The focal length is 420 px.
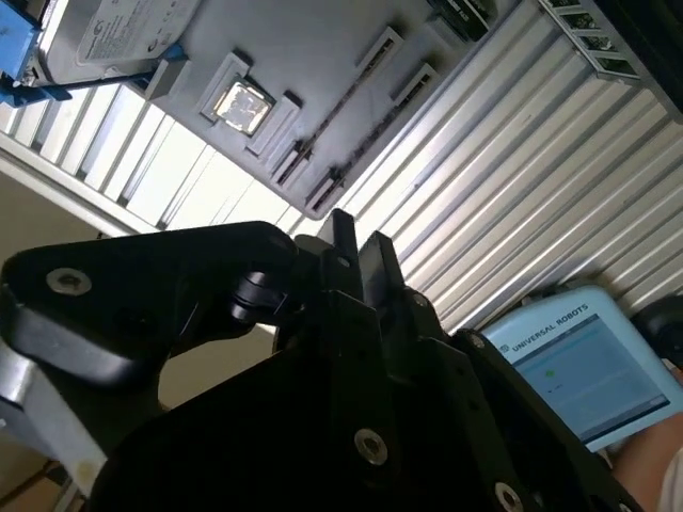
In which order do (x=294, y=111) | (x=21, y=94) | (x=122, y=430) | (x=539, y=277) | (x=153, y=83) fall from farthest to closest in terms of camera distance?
1. (x=539, y=277)
2. (x=294, y=111)
3. (x=153, y=83)
4. (x=21, y=94)
5. (x=122, y=430)

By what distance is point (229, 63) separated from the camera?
307mm

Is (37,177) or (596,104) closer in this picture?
(596,104)

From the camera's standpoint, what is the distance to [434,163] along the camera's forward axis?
1.182 ft

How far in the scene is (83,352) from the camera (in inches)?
2.51

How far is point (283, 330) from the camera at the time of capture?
0.108m

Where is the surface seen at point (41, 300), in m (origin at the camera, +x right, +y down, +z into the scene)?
(-0.046, 0.007, 0.064)

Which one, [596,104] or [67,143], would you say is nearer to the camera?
[596,104]

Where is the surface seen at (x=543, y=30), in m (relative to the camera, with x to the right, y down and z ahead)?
(0.151, -0.167, 0.310)

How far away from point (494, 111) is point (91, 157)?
0.342 m

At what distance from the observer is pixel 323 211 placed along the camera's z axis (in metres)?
0.352

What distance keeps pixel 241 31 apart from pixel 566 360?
41.8cm

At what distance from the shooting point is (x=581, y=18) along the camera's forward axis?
27.4 cm

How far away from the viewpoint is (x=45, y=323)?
0.206ft

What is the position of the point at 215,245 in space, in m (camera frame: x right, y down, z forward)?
(-0.029, -0.002, 0.097)

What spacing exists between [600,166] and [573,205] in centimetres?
3.8

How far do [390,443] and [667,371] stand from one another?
495 millimetres

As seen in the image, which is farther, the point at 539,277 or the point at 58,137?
the point at 539,277

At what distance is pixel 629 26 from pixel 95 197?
1.326ft

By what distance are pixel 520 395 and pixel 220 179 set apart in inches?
12.77

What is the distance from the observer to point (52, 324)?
6.3 cm

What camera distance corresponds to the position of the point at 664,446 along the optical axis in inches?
29.38

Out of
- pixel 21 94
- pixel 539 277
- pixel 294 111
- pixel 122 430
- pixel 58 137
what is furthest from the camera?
pixel 539 277
